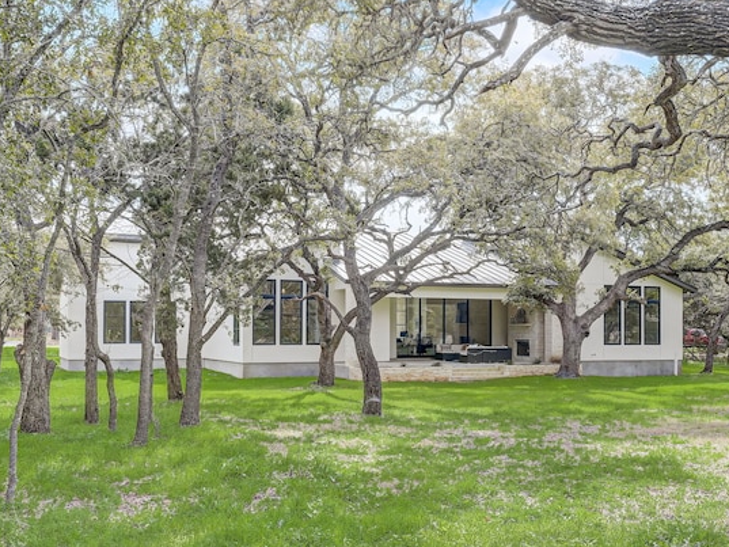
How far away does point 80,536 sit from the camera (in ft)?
21.0

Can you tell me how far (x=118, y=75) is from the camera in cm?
677

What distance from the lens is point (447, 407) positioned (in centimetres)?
1530

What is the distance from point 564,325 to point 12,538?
62.7 ft

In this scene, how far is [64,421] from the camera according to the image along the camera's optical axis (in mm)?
12552

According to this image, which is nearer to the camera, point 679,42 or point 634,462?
point 679,42

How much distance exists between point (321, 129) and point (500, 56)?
6936 mm

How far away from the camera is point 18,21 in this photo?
208 inches

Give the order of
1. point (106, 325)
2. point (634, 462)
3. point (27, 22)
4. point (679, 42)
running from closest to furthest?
1. point (679, 42)
2. point (27, 22)
3. point (634, 462)
4. point (106, 325)

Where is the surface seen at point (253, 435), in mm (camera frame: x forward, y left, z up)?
(11027, 1710, -2483)

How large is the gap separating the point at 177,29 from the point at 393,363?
17505 millimetres

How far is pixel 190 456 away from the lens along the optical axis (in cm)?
942

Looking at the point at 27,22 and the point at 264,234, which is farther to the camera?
the point at 264,234

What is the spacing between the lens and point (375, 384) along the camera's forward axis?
45.7ft

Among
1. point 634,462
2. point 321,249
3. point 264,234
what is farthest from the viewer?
point 321,249

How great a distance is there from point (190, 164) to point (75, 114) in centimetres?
412

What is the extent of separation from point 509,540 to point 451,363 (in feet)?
58.6

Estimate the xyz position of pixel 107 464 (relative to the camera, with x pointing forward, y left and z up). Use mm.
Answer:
(9120, 3258, -2431)

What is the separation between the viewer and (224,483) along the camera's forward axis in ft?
26.4

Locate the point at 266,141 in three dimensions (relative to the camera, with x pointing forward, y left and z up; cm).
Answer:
(1113, 151, 204)

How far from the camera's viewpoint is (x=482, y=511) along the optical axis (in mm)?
6990

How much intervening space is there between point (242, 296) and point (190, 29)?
6.58 metres
